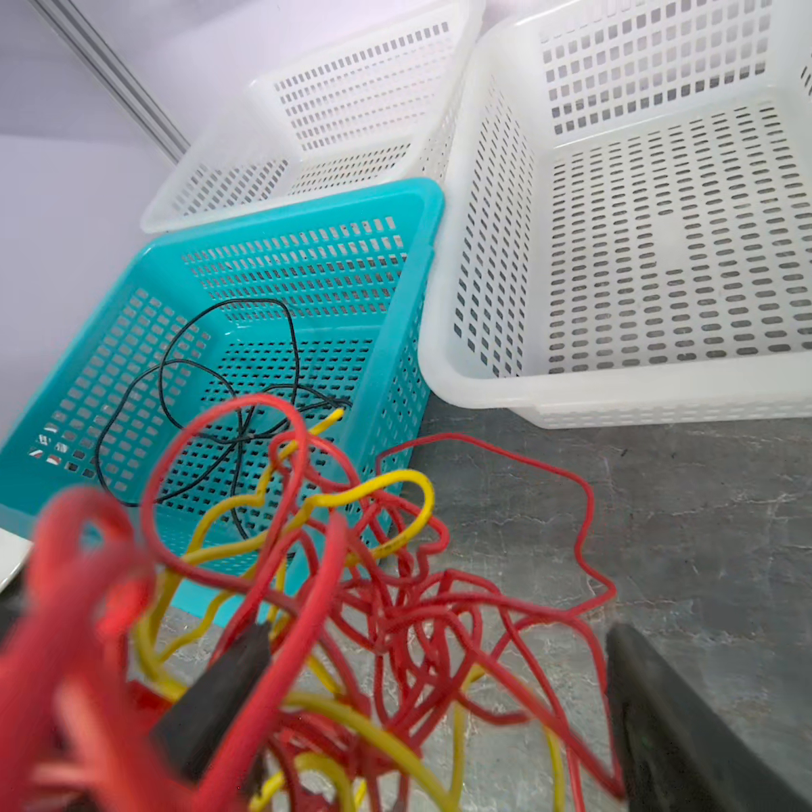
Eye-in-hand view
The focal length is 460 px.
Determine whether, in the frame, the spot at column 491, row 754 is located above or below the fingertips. Below
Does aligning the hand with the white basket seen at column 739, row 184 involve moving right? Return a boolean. True
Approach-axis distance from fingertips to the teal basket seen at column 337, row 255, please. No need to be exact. 31 centimeters
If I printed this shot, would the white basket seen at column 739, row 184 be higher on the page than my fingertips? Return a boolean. True
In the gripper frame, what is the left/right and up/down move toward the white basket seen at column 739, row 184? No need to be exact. 22 centimeters right / 6 centimeters up
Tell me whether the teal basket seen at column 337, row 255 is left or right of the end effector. Left
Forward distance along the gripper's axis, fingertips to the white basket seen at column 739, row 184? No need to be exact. 29 centimeters
